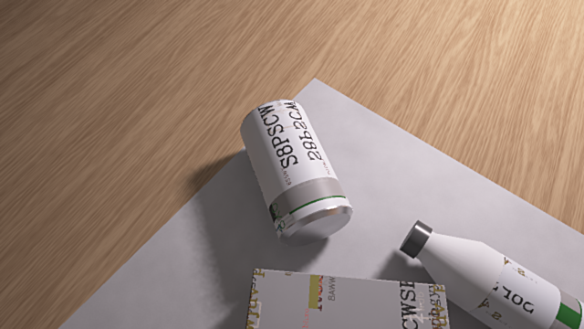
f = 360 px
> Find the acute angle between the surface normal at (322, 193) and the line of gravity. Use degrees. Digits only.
15
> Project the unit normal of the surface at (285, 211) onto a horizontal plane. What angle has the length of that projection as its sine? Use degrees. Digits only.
46
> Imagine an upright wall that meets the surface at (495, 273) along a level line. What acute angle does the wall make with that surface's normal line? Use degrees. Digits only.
3
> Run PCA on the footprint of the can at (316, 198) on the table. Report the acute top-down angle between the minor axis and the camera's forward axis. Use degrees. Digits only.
69
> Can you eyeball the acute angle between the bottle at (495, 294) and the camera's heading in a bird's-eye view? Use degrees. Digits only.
55
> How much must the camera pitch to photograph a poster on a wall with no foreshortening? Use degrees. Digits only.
60
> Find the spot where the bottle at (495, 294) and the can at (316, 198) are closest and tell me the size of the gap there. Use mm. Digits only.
47
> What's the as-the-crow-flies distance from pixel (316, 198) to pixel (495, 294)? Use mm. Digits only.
146
